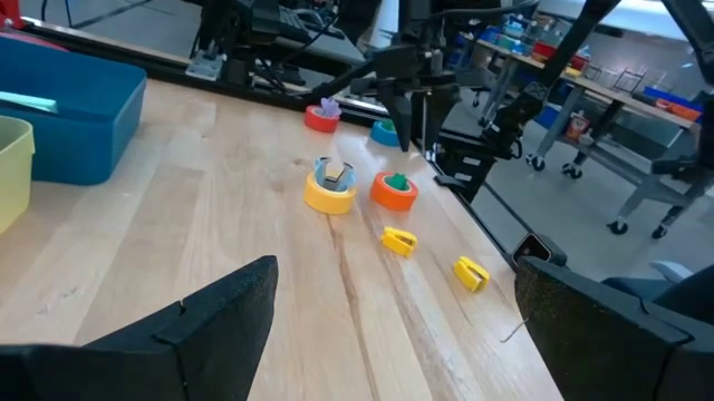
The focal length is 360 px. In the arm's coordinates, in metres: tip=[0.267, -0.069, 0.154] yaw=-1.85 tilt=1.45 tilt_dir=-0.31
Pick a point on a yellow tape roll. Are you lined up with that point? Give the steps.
Yellow tape roll: at (330, 202)
Spot straight below the gripper: below the picture
Error right in the picture ≈ -0.008 m
Error up in the picture ≈ 0.285 m
Picture right, in the arm's axes = (cos(yaw), sin(yaw)) = (cos(-1.85), sin(-1.85)) = (-0.276, -0.961)
Picture up, in the arm's axes = (-sin(yaw), cos(yaw)) = (0.961, -0.276)
Move = error right × picture right + error up × picture up = -0.008 × (-0.276, -0.961) + 0.285 × (0.961, -0.276) = (0.276, -0.071) m
New position = tip + move = (0.267, -0.069) + (0.276, -0.071) = (0.543, -0.140) m
Length of the move = √(0.276² + (-0.071)²) = 0.285 m
Lined up (within 0.02 m)? 0.285 ≥ 0.02, so no
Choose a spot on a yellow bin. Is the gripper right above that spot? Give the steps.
Yellow bin: at (16, 128)
Spot straight below the gripper: below the picture
Error right in the picture ≈ -0.261 m
Error up in the picture ≈ 0.181 m
Picture right, in the arm's axes = (cos(yaw), sin(yaw)) = (cos(-1.85), sin(-1.85)) = (-0.276, -0.961)
Picture up, in the arm's axes = (-sin(yaw), cos(yaw)) = (0.961, -0.276)
Move = error right × picture right + error up × picture up = -0.261 × (-0.276, -0.961) + 0.181 × (0.961, -0.276) = (0.246, 0.201) m
New position = tip + move = (0.267, -0.069) + (0.246, 0.201) = (0.513, 0.132) m
Length of the move = √(0.246² + 0.201²) = 0.318 m
Lined up (within 0.02 m)? 0.318 ≥ 0.02, so no
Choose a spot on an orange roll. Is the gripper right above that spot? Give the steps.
Orange roll: at (397, 199)
Spot straight below the gripper: below the picture
Error right in the picture ≈ 0.079 m
Error up in the picture ≈ 0.338 m
Picture right, in the arm's axes = (cos(yaw), sin(yaw)) = (cos(-1.85), sin(-1.85)) = (-0.276, -0.961)
Picture up, in the arm's axes = (-sin(yaw), cos(yaw)) = (0.961, -0.276)
Move = error right × picture right + error up × picture up = 0.079 × (-0.276, -0.961) + 0.338 × (0.961, -0.276) = (0.303, -0.169) m
New position = tip + move = (0.267, -0.069) + (0.303, -0.169) = (0.570, -0.238) m
Length of the move = √(0.303² + (-0.169)²) = 0.347 m
Lined up (within 0.02 m)? 0.347 ≥ 0.02, so no
